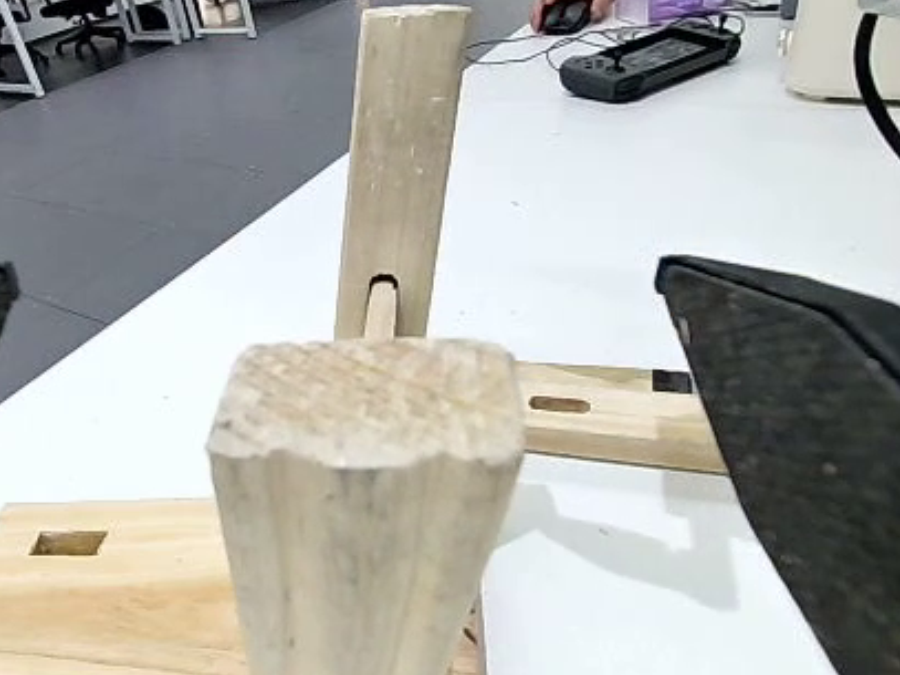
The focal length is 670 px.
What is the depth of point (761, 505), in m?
0.077
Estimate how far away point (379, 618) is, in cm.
10.4
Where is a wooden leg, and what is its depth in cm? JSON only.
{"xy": [365, 457], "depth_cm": 8.7}
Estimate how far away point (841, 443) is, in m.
0.064
